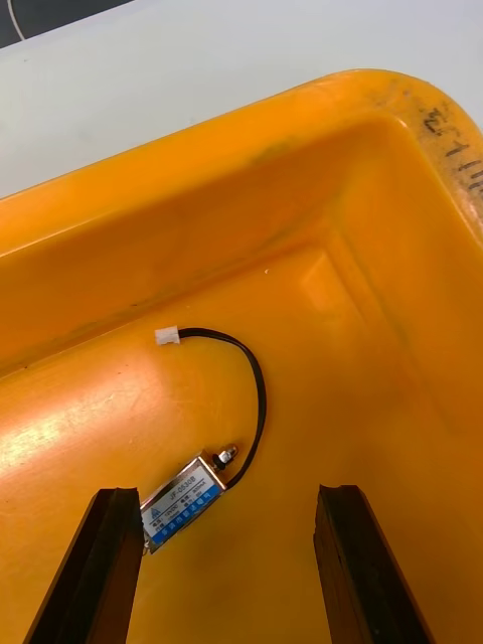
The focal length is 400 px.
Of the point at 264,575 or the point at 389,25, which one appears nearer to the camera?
the point at 264,575

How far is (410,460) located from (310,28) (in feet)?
0.649

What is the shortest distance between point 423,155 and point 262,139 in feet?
0.124

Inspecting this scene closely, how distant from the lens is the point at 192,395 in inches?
5.69

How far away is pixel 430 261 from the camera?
10.3 cm

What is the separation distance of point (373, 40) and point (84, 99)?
0.140 meters

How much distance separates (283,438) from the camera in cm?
14.2

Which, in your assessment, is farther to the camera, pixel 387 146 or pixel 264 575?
pixel 264 575

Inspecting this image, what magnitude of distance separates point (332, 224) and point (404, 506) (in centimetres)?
10.2

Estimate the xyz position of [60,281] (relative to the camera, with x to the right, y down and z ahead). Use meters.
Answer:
(-0.045, -0.008, 0.103)

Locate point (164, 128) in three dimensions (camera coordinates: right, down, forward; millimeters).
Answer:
(-30, -81, 173)

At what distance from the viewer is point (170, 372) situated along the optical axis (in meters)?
0.146

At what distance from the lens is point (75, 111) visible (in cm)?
17.4

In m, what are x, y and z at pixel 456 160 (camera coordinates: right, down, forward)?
(0.052, -0.035, 0.091)

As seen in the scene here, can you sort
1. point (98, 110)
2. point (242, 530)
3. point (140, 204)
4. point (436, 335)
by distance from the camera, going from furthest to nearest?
point (98, 110), point (242, 530), point (436, 335), point (140, 204)

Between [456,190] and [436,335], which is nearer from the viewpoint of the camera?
[456,190]

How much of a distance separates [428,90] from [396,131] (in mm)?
13

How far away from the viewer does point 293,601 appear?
0.130 m

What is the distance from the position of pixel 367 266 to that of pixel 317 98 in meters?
0.058

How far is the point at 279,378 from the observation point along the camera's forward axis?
0.147 m

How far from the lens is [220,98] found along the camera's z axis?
0.178 m

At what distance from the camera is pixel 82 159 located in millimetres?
168

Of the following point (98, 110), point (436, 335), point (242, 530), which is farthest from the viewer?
point (98, 110)
